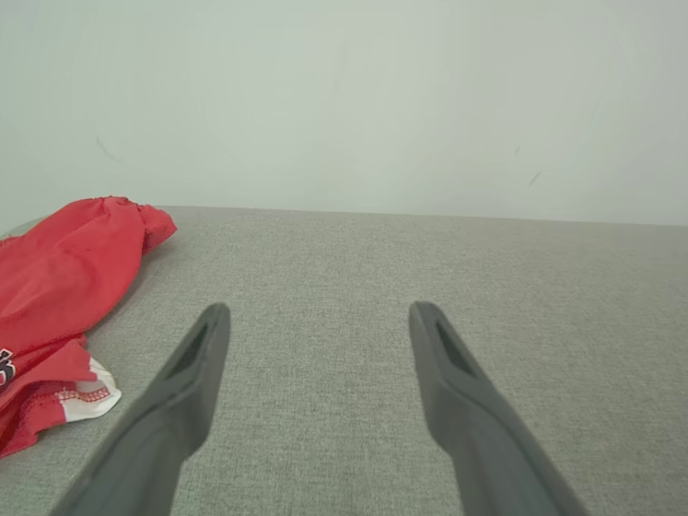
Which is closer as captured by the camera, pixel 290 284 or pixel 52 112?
pixel 290 284

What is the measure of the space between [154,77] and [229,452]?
521 millimetres

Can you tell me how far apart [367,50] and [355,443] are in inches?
19.32

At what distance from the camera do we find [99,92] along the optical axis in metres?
0.568

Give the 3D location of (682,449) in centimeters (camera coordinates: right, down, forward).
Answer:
(16.5, 9.3, 21.2)

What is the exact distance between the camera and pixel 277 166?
24.23 inches

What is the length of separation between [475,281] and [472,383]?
26.2 cm

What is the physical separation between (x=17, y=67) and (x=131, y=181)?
0.191 metres

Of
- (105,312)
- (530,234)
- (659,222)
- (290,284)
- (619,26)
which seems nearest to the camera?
(105,312)

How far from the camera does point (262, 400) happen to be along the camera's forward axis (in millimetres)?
223

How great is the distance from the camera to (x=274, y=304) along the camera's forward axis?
0.972ft

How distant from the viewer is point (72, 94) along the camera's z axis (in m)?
0.567

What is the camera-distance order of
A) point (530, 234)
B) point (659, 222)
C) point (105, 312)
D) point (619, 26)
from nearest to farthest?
1. point (105, 312)
2. point (530, 234)
3. point (619, 26)
4. point (659, 222)

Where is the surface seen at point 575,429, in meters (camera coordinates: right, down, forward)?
(0.115, 0.085, 0.219)

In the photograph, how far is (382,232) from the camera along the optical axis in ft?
1.363

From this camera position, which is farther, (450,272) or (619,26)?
(619,26)

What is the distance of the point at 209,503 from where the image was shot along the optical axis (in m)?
0.177

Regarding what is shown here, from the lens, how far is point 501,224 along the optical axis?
462mm

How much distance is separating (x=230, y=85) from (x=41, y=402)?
1.546 feet

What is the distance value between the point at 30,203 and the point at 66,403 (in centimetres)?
55.1

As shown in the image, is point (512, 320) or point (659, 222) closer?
point (512, 320)

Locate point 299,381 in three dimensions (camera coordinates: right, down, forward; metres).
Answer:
(-0.024, 0.067, 0.237)

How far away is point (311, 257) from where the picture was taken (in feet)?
1.181
